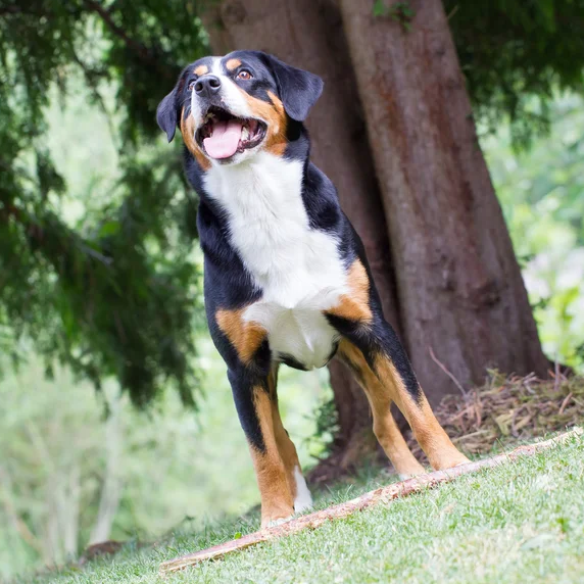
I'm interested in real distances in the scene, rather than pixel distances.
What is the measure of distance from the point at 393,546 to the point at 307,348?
1719 mm

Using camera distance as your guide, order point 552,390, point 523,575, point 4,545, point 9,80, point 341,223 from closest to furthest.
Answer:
point 523,575
point 341,223
point 552,390
point 9,80
point 4,545

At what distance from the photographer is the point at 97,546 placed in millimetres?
5981

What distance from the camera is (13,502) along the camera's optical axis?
68.2 feet

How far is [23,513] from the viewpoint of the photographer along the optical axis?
21.4 meters

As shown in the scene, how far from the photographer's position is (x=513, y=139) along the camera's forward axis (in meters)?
7.95

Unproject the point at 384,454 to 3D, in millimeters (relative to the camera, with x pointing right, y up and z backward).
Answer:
(602, -1061, -5797)

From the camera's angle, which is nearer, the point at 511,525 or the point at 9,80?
the point at 511,525

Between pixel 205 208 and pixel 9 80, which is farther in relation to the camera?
pixel 9 80

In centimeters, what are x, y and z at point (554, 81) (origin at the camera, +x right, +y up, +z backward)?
(218, 175, -738)

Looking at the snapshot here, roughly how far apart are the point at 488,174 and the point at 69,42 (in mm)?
3145

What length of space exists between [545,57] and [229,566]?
5083 millimetres

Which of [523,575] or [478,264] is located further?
[478,264]

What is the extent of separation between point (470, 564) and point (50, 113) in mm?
13186

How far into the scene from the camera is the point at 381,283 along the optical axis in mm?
5923

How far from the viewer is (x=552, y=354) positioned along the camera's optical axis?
7.61 metres

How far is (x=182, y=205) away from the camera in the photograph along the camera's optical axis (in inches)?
298

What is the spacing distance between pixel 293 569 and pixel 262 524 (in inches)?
54.0

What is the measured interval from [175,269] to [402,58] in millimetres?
3052

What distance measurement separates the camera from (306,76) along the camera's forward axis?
14.6ft

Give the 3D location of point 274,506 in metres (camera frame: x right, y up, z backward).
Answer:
(-0.09, -1.03, -4.25)

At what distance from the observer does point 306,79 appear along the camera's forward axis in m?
4.42

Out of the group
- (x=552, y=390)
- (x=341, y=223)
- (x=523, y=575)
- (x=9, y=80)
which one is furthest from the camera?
(x=9, y=80)
